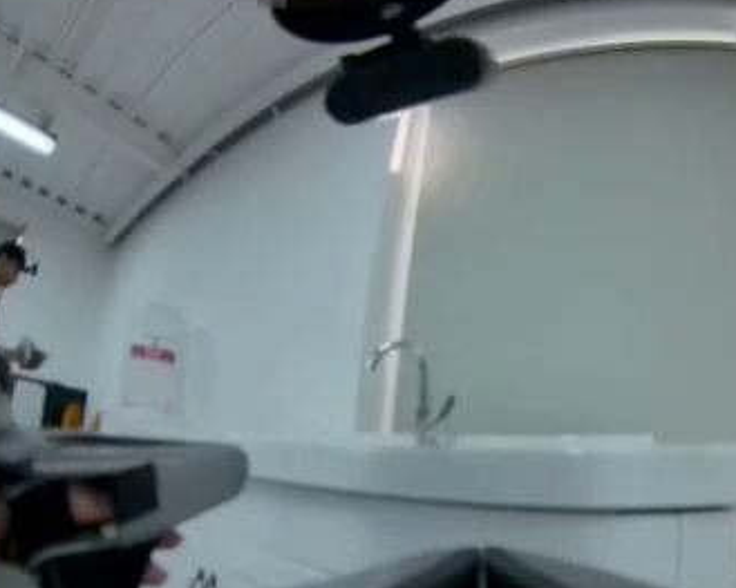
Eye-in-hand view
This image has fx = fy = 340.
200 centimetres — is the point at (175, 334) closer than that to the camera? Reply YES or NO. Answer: YES
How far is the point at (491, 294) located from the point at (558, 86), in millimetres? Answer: approximately 1006 millimetres
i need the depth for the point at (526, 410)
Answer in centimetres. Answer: approximately 79.1 centimetres
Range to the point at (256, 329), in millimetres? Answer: approximately 1359 millimetres
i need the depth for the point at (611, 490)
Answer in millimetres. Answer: approximately 170 millimetres
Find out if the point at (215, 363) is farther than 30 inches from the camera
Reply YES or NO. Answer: YES
